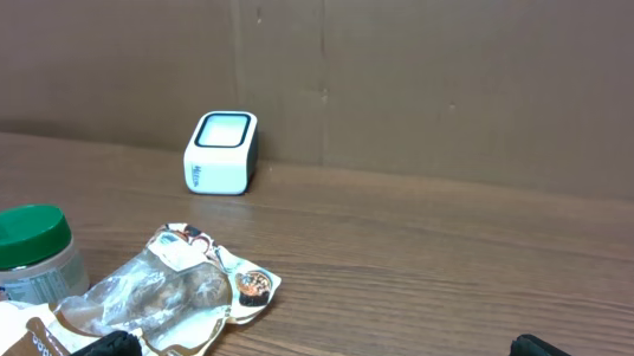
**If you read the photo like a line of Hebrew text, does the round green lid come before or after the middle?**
after

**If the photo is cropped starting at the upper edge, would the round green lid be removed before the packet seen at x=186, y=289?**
yes

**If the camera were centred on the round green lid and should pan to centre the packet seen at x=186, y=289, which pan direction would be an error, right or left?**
left

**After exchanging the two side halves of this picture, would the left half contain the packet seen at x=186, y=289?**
no

